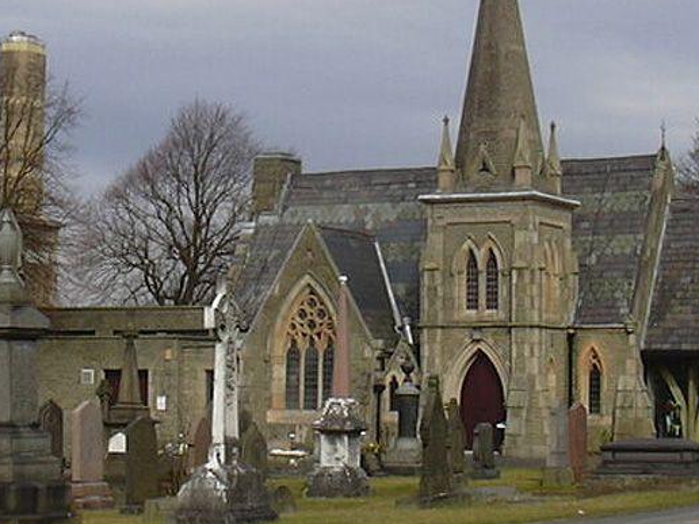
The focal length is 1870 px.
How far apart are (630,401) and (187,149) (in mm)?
29396

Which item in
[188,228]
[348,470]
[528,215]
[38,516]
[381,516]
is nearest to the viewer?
[38,516]

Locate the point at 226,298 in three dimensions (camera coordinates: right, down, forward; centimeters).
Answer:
(-153, 46, 2345)

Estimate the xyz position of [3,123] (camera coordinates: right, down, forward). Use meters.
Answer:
(-10.21, -4.08, 55.63)

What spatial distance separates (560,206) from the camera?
50.4m

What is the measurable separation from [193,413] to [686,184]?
2156 cm

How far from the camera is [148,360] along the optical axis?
52228 millimetres

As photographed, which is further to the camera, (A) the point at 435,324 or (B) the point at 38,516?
(A) the point at 435,324

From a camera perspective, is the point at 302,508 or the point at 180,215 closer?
the point at 302,508

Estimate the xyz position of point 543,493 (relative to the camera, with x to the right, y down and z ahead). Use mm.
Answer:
(3399, 4051, 32707)

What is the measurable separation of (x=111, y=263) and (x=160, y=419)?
2203 centimetres

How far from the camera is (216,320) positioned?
23.3m

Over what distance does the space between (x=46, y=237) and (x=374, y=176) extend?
1011 centimetres

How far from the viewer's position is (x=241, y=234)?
189 ft

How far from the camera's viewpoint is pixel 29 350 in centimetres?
2072

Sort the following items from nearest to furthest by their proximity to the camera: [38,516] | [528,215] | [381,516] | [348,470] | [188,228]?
[38,516] → [381,516] → [348,470] → [528,215] → [188,228]

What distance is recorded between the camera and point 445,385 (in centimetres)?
4967

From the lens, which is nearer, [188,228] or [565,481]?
[565,481]

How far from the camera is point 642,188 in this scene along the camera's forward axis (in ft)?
170

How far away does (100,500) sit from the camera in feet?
90.3

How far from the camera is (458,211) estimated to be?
50003 mm

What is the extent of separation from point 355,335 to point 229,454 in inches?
1055

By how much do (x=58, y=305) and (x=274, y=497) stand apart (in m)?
37.8
